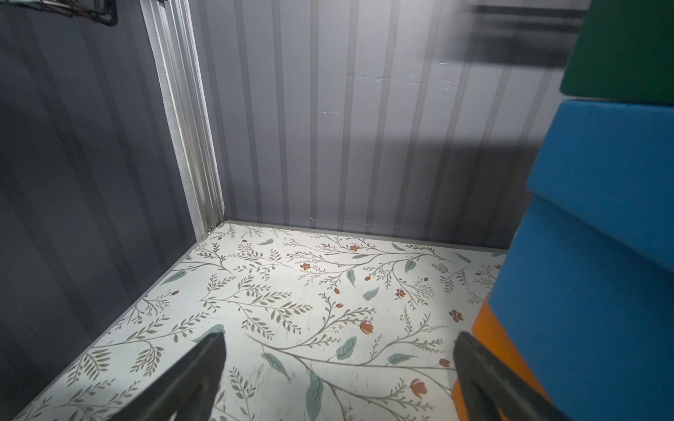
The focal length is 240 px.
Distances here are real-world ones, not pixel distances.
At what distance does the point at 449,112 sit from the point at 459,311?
0.909 ft

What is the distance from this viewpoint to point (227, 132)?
42.3cm

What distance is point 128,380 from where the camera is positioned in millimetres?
217

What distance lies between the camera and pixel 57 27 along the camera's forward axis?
23.2 centimetres

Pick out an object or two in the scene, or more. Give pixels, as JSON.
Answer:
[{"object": "blue box", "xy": [602, 219]}, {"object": "orange box", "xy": [484, 339]}]

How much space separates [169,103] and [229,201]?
18.5 centimetres

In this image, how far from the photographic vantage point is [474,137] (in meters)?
0.385

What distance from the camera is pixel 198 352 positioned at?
0.080 m

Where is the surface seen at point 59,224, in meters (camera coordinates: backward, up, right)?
(-0.250, -0.014, -0.294)

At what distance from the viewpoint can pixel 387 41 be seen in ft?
1.123

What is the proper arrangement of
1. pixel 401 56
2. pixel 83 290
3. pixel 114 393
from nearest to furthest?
1. pixel 114 393
2. pixel 83 290
3. pixel 401 56

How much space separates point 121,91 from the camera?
0.301m

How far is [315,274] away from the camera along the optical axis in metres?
0.347

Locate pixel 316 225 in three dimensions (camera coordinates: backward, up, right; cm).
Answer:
(-48.8, -3.0, -4.1)

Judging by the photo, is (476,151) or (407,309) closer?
(407,309)

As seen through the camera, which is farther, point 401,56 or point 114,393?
point 401,56

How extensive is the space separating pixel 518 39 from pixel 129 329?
59.3cm

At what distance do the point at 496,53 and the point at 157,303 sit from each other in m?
0.549
